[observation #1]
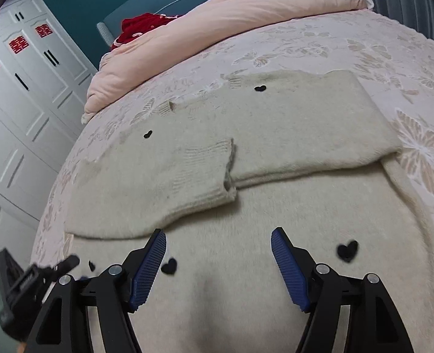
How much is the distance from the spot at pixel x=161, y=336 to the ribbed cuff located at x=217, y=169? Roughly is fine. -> 0.18 metres
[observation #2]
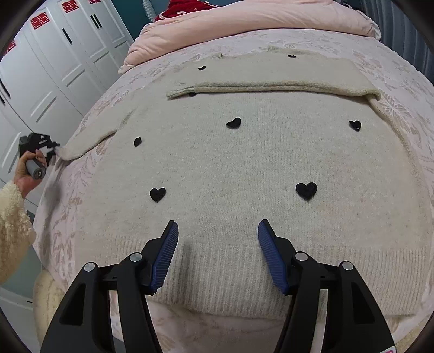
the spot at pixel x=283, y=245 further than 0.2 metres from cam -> nope
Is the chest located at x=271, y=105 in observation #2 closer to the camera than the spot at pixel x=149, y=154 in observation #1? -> yep
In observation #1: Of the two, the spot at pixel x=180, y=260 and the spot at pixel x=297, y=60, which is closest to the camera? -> the spot at pixel x=180, y=260
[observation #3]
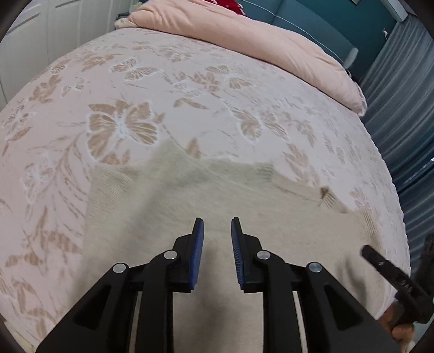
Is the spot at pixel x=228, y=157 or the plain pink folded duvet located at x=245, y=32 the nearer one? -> the spot at pixel x=228, y=157
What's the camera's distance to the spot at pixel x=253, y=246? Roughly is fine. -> 0.09 metres
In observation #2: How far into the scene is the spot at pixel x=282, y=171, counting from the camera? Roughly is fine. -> 0.15 metres
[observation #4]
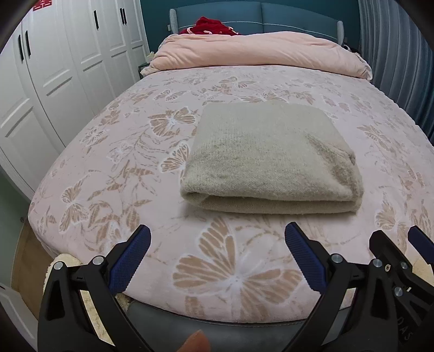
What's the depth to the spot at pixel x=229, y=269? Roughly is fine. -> 0.17 metres
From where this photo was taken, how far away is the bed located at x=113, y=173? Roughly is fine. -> 0.28 metres
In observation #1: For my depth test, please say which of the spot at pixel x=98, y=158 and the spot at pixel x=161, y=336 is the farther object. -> the spot at pixel x=98, y=158
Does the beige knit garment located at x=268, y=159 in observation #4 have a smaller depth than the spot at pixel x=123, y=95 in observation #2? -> yep
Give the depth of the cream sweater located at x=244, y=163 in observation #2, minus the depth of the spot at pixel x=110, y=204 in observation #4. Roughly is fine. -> -0.06 metres
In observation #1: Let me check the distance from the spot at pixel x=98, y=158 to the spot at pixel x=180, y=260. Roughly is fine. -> 0.42 metres
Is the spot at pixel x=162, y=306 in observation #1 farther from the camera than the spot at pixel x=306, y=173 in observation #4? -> nope
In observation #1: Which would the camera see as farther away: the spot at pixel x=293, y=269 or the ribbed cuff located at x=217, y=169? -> the ribbed cuff located at x=217, y=169
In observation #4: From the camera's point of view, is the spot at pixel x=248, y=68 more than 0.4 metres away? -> yep
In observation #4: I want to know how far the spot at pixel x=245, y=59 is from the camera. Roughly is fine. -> 0.80 metres
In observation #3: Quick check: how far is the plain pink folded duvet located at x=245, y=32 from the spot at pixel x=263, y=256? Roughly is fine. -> 0.88 metres
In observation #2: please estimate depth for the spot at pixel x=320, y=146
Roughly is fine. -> 0.16 metres
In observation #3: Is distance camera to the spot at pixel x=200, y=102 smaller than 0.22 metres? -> nope
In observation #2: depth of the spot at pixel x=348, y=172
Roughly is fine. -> 0.13 metres
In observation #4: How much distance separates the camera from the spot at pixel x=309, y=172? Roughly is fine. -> 0.18 metres
